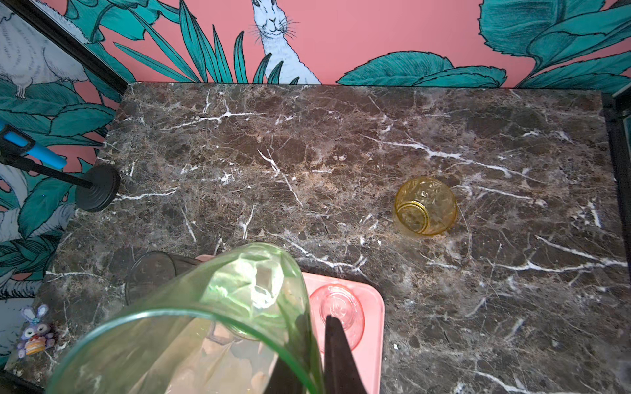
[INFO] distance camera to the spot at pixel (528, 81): 43.1 cm.
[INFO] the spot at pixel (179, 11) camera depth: 44.1 cm.
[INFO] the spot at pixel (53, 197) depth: 56.5 cm.
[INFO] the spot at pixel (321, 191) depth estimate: 45.2 cm.
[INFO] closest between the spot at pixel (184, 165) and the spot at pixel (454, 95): The spot at pixel (454, 95).
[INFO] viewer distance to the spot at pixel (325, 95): 51.1 cm.
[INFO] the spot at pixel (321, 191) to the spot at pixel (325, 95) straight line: 21.9 cm.
